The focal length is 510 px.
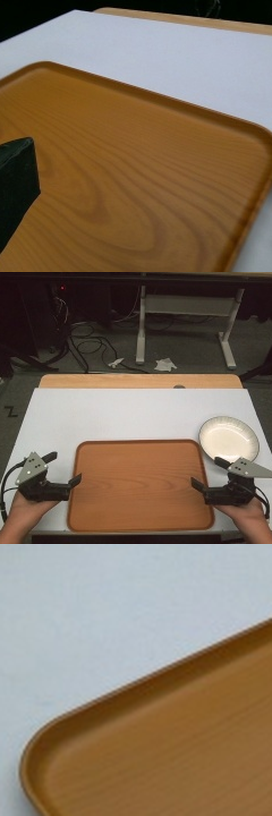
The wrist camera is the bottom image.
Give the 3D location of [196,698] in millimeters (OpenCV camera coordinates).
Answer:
(32, 10, 260)

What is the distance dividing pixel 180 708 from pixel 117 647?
0.066m

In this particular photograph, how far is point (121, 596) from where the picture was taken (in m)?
0.350

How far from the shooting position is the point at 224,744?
9.21 inches

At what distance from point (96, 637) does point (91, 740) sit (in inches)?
3.47

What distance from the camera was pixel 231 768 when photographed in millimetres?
223

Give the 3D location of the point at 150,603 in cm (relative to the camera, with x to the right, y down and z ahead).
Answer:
(1.0, -5.1, 34.2)

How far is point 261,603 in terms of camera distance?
342mm

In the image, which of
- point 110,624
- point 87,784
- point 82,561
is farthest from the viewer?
point 82,561

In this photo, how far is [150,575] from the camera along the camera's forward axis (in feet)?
1.226

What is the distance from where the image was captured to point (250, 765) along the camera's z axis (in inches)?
8.78

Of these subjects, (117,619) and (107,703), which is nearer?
(107,703)

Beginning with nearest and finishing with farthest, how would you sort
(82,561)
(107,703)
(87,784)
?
1. (87,784)
2. (107,703)
3. (82,561)

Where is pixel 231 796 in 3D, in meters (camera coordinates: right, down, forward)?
(0.041, 0.050, 0.210)

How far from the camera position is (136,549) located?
1.341 feet

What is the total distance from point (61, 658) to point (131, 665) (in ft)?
0.132

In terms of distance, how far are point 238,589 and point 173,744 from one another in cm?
16.4

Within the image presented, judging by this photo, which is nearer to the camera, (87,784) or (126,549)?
(87,784)

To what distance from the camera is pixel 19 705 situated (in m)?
0.262

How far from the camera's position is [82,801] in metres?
0.211

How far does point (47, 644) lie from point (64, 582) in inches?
3.01
